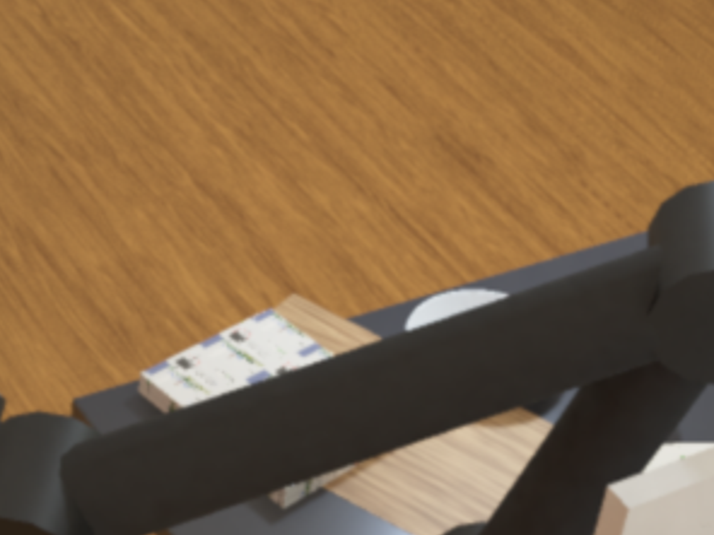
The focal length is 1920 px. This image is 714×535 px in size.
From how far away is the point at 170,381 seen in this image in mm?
1809

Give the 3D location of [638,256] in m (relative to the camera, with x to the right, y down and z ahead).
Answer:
(0.181, -0.007, 1.229)

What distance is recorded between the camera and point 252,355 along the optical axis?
1854 mm

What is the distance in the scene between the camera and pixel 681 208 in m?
1.245

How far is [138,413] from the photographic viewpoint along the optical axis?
5.926 feet

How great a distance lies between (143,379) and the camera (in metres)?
1.814

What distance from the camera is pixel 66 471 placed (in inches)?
47.50

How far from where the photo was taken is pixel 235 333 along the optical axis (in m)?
1.877

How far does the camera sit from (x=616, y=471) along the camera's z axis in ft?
4.273

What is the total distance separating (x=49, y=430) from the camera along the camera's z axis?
1233 mm
